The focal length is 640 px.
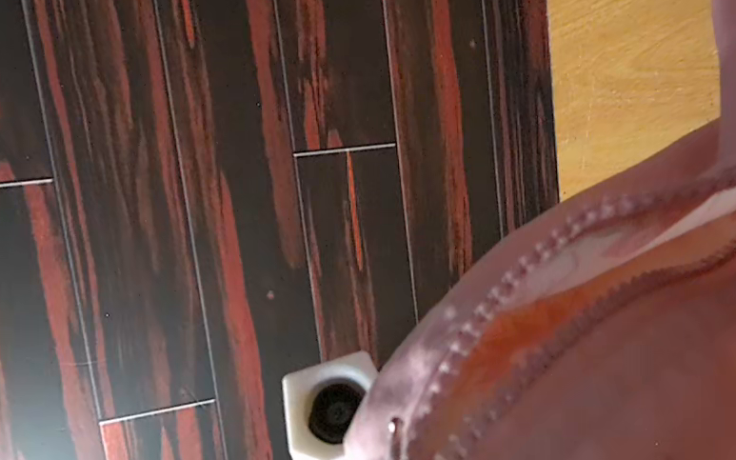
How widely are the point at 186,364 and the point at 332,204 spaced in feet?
0.71

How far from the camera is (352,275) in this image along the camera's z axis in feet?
2.30

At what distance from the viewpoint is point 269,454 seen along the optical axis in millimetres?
694

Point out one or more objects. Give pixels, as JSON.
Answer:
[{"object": "zip", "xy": [447, 371]}]

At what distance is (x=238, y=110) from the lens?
2.192 ft

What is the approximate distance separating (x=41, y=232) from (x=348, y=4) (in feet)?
1.21

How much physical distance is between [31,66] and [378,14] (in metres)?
0.34

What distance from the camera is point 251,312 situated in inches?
26.87

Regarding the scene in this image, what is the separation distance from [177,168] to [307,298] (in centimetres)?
18.0

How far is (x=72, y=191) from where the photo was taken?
0.64 meters

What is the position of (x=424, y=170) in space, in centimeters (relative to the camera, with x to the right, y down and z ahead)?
(6.7, -6.0, 71.0)

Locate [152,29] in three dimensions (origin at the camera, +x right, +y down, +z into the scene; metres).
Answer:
(-0.203, -0.179, 0.648)

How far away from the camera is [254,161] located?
674mm

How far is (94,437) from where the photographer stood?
660 mm

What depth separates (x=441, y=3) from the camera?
27.67 inches
